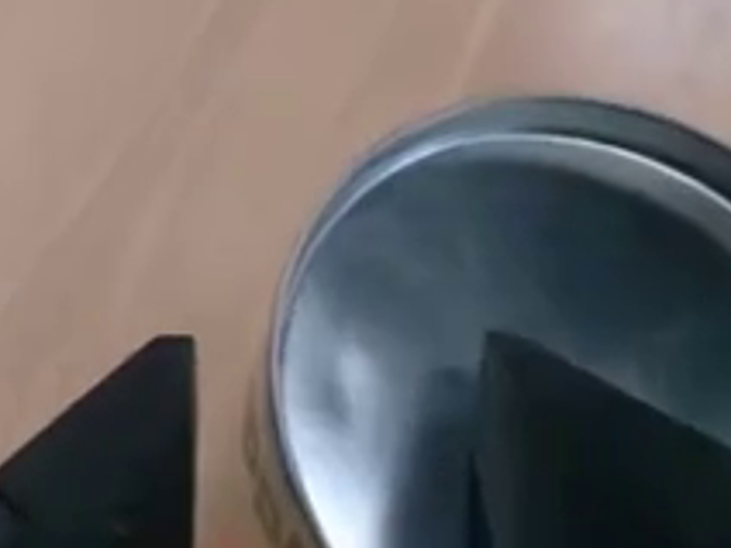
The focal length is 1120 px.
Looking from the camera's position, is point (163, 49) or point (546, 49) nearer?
point (163, 49)

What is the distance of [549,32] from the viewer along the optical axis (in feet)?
0.82

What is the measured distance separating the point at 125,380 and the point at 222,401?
0.357ft

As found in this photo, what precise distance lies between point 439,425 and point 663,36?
0.16m

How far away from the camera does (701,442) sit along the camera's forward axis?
0.09 meters

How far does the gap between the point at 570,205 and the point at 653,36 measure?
0.434 ft

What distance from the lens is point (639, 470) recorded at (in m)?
0.08

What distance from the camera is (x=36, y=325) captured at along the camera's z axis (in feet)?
0.65

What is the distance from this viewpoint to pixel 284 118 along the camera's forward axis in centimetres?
22.7

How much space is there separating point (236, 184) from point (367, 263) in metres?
0.09

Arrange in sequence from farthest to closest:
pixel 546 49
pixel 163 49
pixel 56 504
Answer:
pixel 546 49 → pixel 163 49 → pixel 56 504

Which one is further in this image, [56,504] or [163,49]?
[163,49]

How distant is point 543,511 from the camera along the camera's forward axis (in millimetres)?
94

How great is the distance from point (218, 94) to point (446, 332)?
11.2 centimetres

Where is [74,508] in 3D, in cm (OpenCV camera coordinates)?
(-1.8, 1.5, 6.9)

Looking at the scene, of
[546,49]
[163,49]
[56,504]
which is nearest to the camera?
[56,504]

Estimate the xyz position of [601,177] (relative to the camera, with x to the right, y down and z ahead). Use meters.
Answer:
(0.029, -0.012, 0.142)

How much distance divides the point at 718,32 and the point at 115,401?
21.3cm

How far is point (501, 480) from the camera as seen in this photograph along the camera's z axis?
0.10 meters

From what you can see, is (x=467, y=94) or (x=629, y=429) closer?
(x=629, y=429)

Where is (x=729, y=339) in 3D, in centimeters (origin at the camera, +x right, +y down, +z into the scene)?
(4.3, 0.8, 13.9)

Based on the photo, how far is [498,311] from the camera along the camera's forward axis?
0.13m

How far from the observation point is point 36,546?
0.209 ft
